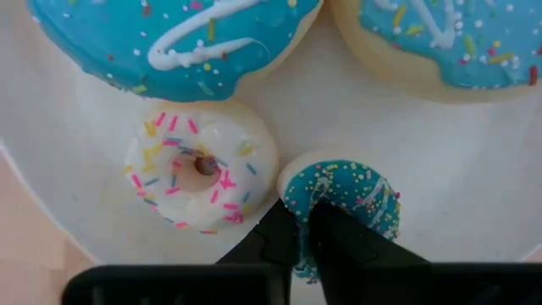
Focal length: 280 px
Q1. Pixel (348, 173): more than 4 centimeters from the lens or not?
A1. Yes

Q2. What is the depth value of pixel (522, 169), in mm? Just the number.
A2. 99

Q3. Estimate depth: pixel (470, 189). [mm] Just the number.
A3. 104

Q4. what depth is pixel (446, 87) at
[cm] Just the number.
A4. 6.6

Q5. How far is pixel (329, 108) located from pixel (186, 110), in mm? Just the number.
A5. 51

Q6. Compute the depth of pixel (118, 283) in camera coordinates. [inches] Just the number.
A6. 1.4

